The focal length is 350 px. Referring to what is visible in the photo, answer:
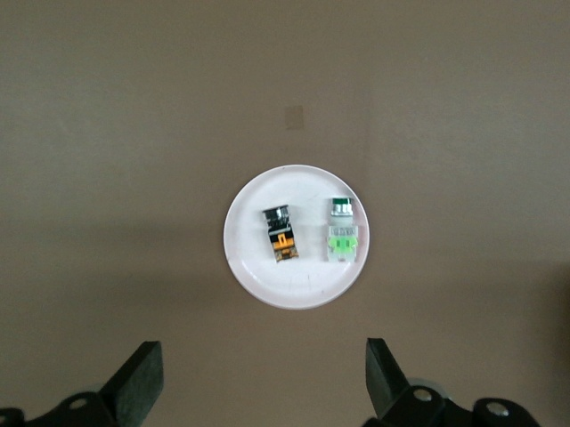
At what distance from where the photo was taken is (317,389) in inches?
18.83

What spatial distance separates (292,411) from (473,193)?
38.7 centimetres

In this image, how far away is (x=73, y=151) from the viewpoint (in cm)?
44.2

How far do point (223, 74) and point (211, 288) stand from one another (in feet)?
0.914

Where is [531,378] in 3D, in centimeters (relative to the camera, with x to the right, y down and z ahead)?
(34.1, 22.6, 48.0)

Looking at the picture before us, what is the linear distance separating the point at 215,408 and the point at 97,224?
300 mm

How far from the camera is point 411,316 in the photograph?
469 millimetres

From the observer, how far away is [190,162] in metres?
0.445

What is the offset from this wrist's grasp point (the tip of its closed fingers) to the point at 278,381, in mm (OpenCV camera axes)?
(-3, 165, 312)

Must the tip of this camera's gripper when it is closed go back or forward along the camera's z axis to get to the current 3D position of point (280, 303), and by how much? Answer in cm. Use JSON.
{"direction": "forward", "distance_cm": 29.0}

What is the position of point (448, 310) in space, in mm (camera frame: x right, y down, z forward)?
(219, 128, 469)

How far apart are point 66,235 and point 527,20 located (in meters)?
0.652

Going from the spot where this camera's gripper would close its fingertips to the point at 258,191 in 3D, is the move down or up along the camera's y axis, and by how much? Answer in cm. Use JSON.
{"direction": "up", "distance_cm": 9.5}

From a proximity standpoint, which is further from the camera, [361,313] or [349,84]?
[361,313]

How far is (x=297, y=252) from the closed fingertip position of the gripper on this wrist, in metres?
0.294

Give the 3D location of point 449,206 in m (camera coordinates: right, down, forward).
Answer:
(0.213, -0.014, 0.454)

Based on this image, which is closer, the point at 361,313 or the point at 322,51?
the point at 322,51

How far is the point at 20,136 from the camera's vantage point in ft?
1.441

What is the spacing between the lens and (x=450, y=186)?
1.479 feet

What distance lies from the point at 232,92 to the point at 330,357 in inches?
14.83

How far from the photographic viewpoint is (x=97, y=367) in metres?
0.472

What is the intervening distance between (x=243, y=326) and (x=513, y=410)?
0.406m

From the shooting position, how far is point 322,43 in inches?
16.94

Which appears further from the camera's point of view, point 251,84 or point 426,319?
point 426,319

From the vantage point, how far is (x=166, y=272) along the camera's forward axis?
1.506 ft
